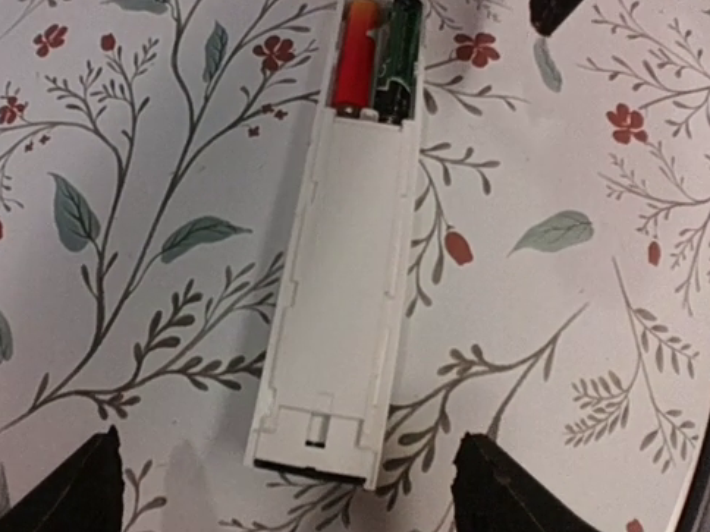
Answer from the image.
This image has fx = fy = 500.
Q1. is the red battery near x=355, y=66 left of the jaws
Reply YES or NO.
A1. NO

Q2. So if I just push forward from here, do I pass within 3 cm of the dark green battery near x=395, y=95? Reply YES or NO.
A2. NO

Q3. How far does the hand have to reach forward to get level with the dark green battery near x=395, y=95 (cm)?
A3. approx. 7.2 cm

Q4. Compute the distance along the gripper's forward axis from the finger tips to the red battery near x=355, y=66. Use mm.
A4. approx. 81 mm

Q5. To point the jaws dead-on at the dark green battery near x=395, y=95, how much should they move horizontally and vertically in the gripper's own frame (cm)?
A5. right by 2.9 cm, then up by 5.8 cm

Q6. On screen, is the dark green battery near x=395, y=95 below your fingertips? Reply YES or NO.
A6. NO

